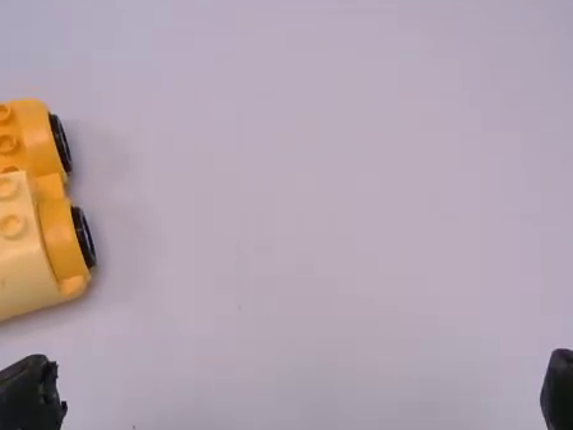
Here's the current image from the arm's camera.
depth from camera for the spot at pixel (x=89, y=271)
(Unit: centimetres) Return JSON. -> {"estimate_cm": 22.0}
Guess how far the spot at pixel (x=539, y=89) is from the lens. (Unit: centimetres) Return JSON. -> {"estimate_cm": 31.6}
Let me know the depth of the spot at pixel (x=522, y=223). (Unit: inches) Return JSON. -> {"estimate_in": 10.7}
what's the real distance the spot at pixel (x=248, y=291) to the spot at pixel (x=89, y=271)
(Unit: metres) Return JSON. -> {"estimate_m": 0.070}
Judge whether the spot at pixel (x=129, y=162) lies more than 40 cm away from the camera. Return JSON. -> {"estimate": false}
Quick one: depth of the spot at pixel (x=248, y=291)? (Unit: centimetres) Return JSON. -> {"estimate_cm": 22.9}
